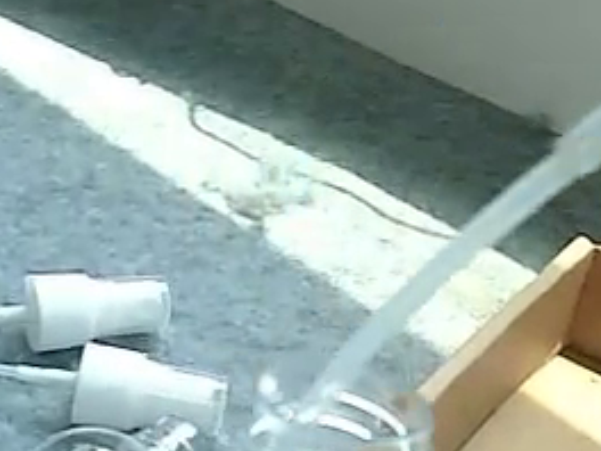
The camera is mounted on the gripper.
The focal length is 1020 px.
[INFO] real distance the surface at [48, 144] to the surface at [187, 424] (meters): 0.189
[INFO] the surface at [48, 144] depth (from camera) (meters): 0.414
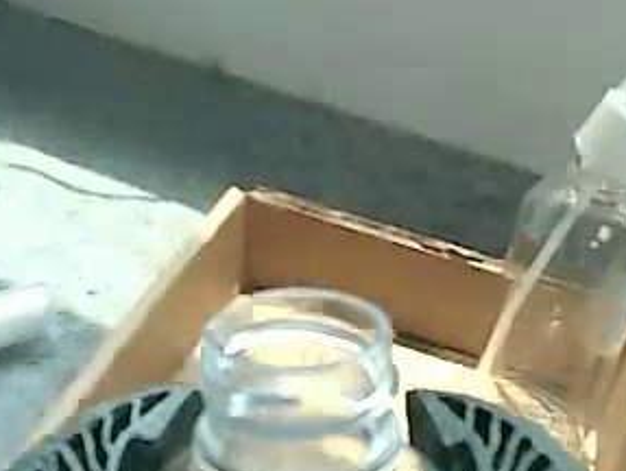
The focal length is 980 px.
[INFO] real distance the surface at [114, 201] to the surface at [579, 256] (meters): 0.207
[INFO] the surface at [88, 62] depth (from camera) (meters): 0.507
